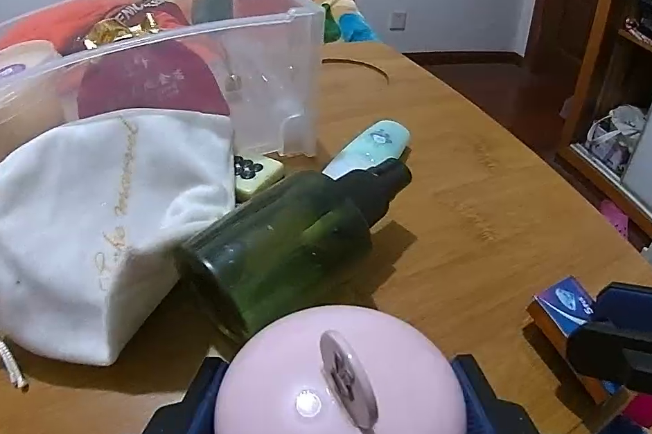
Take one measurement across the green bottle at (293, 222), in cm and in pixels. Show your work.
Real size ≈ 3.6 cm
Opposite edges: (271, 188), (334, 284)
Size in pixels = √((334 − 271)² + (284 − 188)²) = 115 px
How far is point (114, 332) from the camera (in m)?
0.114
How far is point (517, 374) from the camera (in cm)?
14.1
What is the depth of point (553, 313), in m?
0.138
